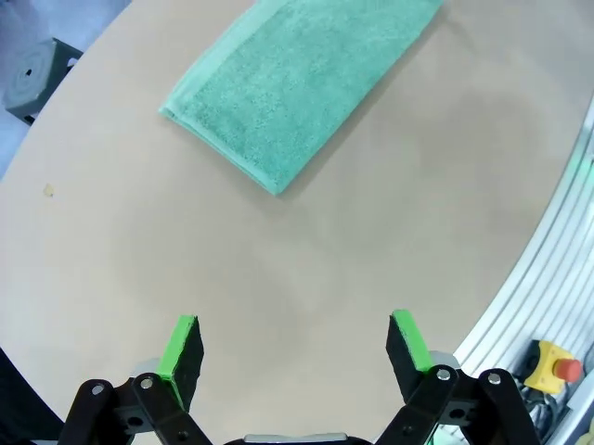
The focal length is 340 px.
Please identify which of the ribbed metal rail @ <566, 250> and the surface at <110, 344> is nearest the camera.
The surface at <110, 344> is the nearer one.
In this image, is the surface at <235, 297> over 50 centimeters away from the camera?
no
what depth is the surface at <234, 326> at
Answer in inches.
Estimated at 13.1 inches.
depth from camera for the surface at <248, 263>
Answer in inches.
The camera is 13.2 inches from the surface at <248, 263>.
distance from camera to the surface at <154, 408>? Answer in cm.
Close to 8.0 centimeters.
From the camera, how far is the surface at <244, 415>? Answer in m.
Depth: 0.329 meters.
